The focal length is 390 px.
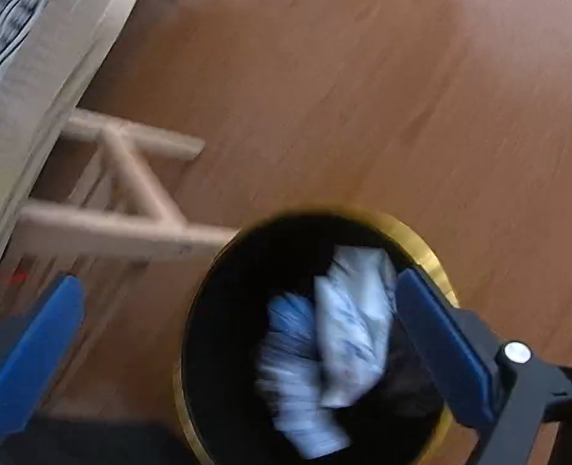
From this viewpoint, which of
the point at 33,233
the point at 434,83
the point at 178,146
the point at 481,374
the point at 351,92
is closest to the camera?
the point at 481,374

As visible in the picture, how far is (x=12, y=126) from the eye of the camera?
0.296 metres

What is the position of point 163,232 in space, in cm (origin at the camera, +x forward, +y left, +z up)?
(40.6, 13.1, -0.2)

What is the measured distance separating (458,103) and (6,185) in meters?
0.597

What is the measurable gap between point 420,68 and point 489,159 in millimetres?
212

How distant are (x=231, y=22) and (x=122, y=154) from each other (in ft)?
2.085

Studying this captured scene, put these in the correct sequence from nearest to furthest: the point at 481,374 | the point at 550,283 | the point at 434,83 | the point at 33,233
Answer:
1. the point at 481,374
2. the point at 33,233
3. the point at 550,283
4. the point at 434,83

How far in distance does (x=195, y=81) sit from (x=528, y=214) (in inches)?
34.47

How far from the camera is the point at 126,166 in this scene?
1.748 feet

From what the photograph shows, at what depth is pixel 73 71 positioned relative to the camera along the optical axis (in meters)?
0.222

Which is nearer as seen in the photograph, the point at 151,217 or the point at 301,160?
the point at 151,217

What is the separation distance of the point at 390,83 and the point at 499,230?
1.049 ft

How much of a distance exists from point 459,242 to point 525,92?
248 mm

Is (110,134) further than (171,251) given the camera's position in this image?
Yes

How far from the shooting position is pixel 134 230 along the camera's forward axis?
1.243ft

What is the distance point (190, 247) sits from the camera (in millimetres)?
444

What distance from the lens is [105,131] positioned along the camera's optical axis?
582 millimetres

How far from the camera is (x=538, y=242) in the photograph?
1.412 feet

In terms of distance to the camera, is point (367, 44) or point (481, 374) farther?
point (367, 44)

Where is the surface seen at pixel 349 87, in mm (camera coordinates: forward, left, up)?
(676, -121, 263)

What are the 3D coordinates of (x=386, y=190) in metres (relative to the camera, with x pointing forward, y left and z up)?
(0.585, -0.155, 0.062)

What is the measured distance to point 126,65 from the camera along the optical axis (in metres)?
1.299

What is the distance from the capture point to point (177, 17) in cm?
117.9
